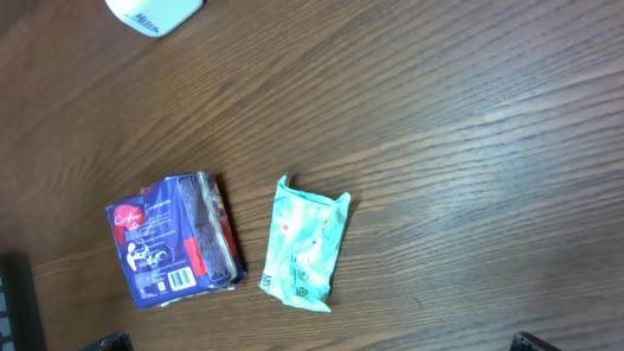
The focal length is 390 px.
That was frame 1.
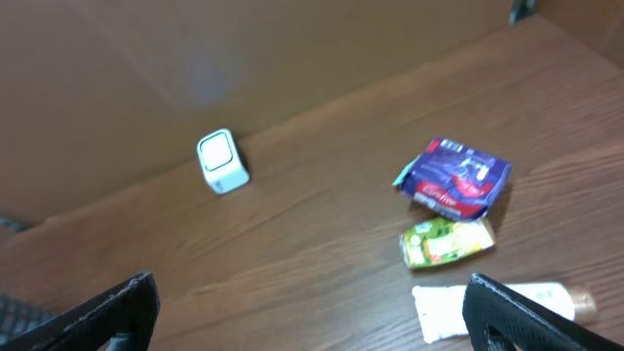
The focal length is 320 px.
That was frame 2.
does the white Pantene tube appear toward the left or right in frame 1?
Left.
